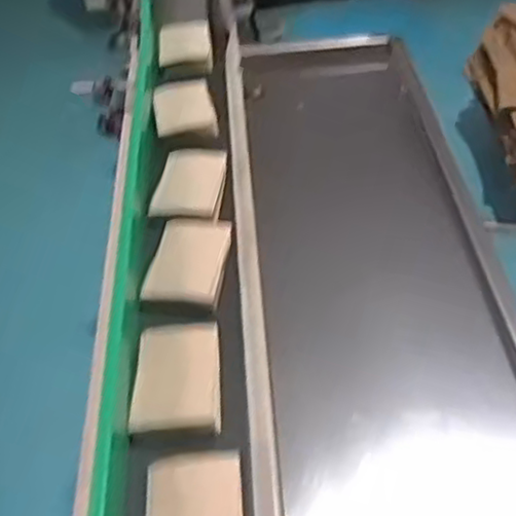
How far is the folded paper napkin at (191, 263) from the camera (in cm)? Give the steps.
Edges: (141, 300), (230, 224)
Actual size ≈ 12.2 cm
Size in pixels = √((230 - 141)² + (300 - 224)²) = 117 px
Focal length ≈ 710 px
Depth = focal length · actual size / size in pixels = 710 · 12.2 / 117 = 74.0 cm
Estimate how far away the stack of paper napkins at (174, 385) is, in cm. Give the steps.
Edges: (173, 325), (173, 431)
Actual size ≈ 9.5 cm
Size in pixels = 431 - 325 = 106 px
Depth = focal length · actual size / size in pixels = 710 · 9.5 / 106 = 63.6 cm
